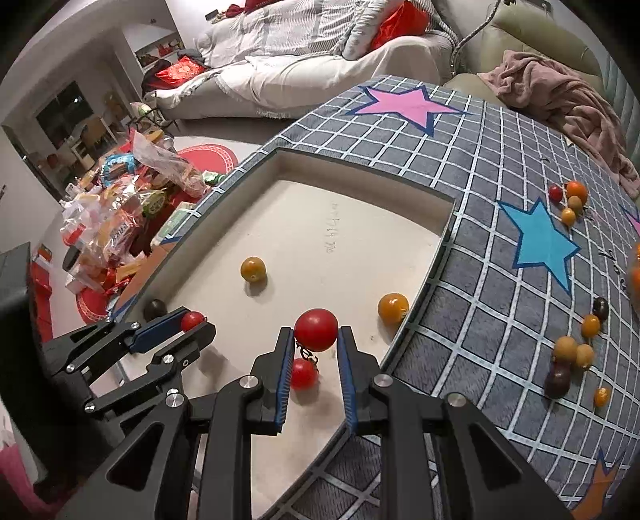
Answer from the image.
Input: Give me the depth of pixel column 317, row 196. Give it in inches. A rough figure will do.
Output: Pixel column 317, row 196 sits 10 inches from the camera.
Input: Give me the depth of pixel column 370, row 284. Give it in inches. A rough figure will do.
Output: Pixel column 370, row 284 sits 8 inches from the camera.
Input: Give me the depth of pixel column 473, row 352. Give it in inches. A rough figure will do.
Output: Pixel column 473, row 352 sits 6 inches from the camera.
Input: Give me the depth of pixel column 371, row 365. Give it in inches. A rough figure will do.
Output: Pixel column 371, row 365 sits 3 inches from the camera.
